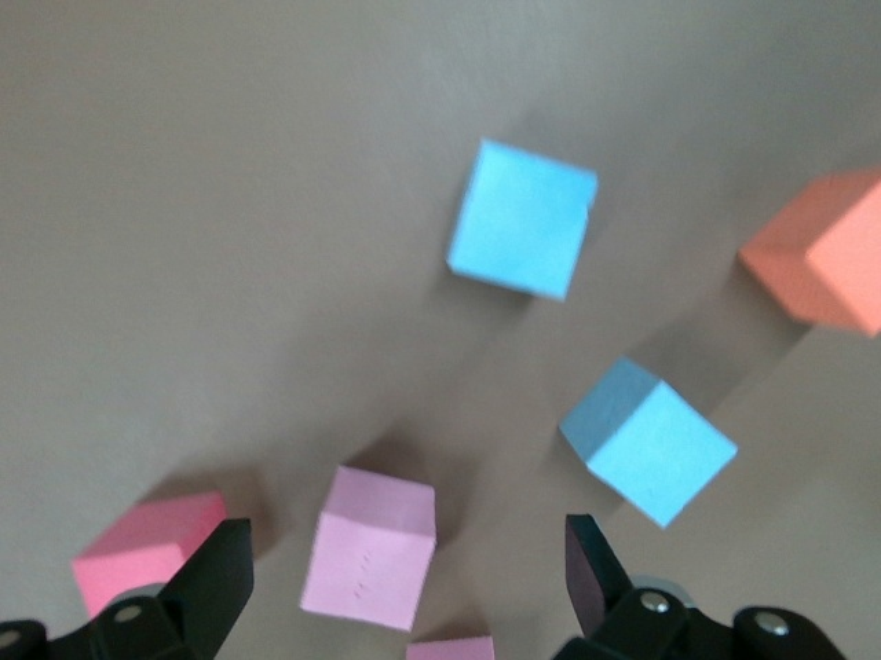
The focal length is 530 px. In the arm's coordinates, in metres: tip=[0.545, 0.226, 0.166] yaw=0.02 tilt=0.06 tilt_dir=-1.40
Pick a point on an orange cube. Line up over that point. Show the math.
Orange cube: pixel (826, 268)
Going straight down, the gripper lands at: (420, 380)
Offset right in the picture ≈ 0.206 m
Offset up in the picture ≈ 0.069 m
Picture right, in the arm's axes = (cos(yaw), sin(yaw)) = (cos(0.02), sin(0.02)) = (1.000, 0.020)
Picture up, in the arm's axes = (-sin(yaw), cos(yaw)) = (-0.020, 1.000)
Move = offset right × picture right + offset up × picture up = 0.206 × (1.000, 0.020) + 0.069 × (-0.020, 1.000) = (0.205, 0.073) m
New position = tip + move = (0.545, 0.226) + (0.205, 0.073) = (0.750, 0.299) m
Distance to move = √(0.205² + 0.073²) = 0.218 m
Already lined up (within 0.02 m)? 0.218 ≥ 0.02, so no
